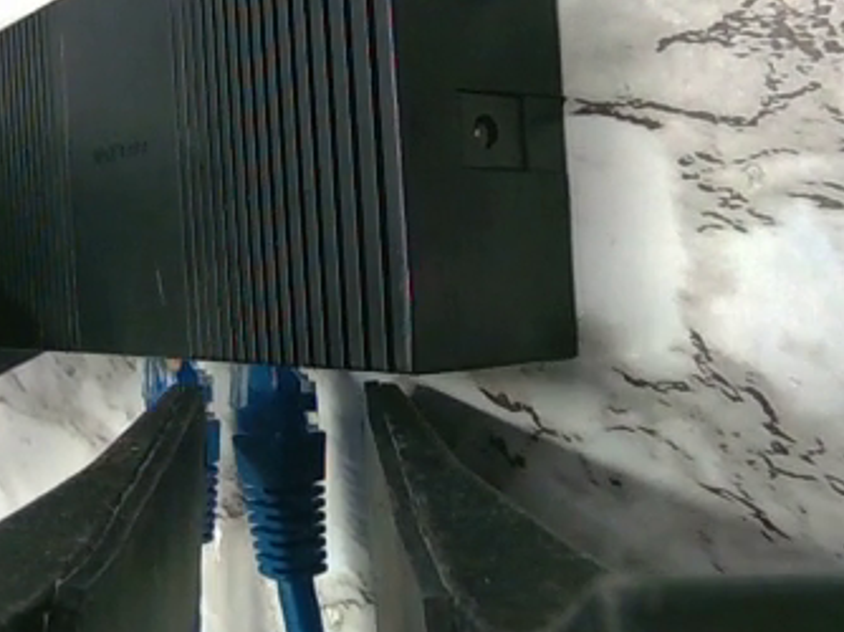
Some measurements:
fingertips to the small black network switch at (276, 142), forward component along the approach axis only in inches? 0.5 inches
